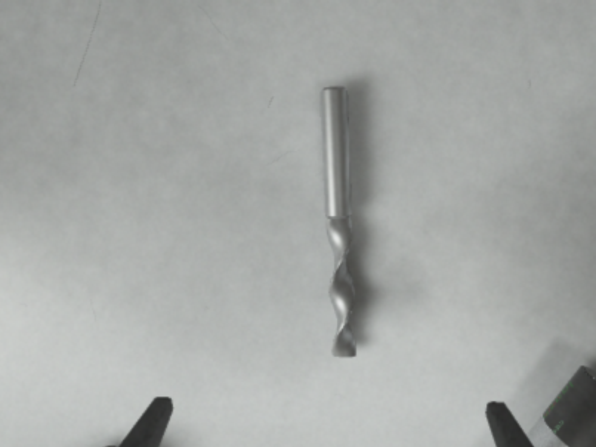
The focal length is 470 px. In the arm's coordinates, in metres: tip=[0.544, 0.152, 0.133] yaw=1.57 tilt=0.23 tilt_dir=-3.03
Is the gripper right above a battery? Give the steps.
Battery: at (589, 443)
Going straight down, the gripper lands at: (334, 342)
Offset right in the picture ≈ 0.086 m
Offset up in the picture ≈ -0.025 m
Picture right, in the arm's axes = (cos(yaw), sin(yaw)) = (cos(1.57), sin(1.57)) = (0.001, 1.000)
Picture up, in the arm's axes = (-sin(yaw), cos(yaw)) = (-1.000, 0.001)
Move = offset right * picture right + offset up * picture up = 0.086 * (0.001, 1.000) + (-0.025) * (-1.000, 0.001) = (0.025, 0.086) m
New position = tip + move = (0.544, 0.152) + (0.025, 0.086) = (0.569, 0.238) m
Distance to move = sqrt(0.025^2 + 0.086^2) = 0.090 m
Lined up (within 0.02 m)? 0.090 >= 0.02, so no
